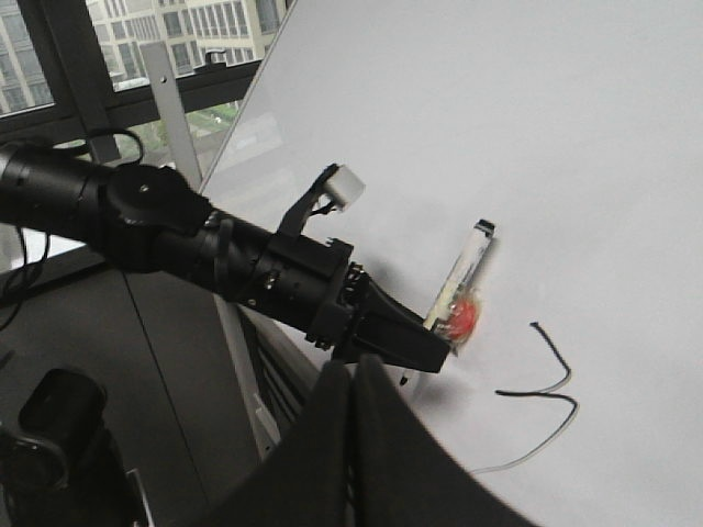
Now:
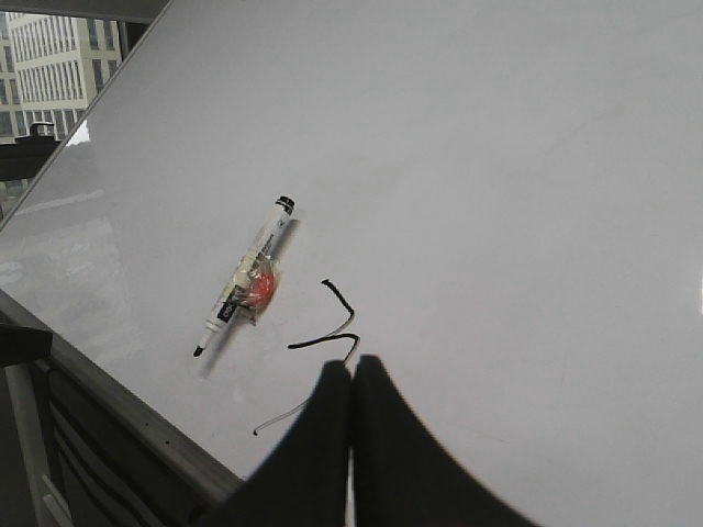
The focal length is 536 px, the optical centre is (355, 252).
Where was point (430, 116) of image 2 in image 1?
[670, 128]
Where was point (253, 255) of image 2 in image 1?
[453, 286]
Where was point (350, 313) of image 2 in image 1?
[567, 371]
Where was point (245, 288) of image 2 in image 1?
[446, 320]
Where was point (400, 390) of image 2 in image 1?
[632, 481]
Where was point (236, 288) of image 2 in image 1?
[438, 321]
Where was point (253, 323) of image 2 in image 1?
[455, 354]
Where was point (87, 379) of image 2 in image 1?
[298, 370]
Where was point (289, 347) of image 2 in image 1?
[496, 392]
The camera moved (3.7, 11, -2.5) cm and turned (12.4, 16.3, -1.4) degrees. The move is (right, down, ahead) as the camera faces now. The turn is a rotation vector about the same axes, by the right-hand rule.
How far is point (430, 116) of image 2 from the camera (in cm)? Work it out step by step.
Same point in image 1: (670, 128)
Lens distortion: small
With the camera's turn undone = (670, 128) rotated by (-12.4, -16.3, 1.4) degrees = (486, 259)
Shift in y = 259 − 116 = 143 px
Pixels from centre = 259 − 252 = 7 px
Depth = (focal length × move down − pixels from centre × move ahead) ÷ shift = (536 × 11 − 7 × (-2.5)) ÷ 143 = (5896 − (-17.5)) ÷ 143 = 5913.5 ÷ 143 = 41.4 cm
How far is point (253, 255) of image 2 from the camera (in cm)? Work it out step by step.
Same point in image 1: (453, 286)
Lens distortion: small
With the camera's turn undone = (453, 286) rotated by (-12.4, -16.3, 1.4) degrees = (297, 406)
Shift in y = 406 − 255 = 151 px
Pixels from centre = 406 − 252 = 154 px
Depth = (focal length × move down − pixels from centre × move ahead) ÷ shift = (536 × 11 − 154 × (-2.5)) ÷ 151 = (5896 − (-385)) ÷ 151 = 6281 ÷ 151 = 41.6 cm
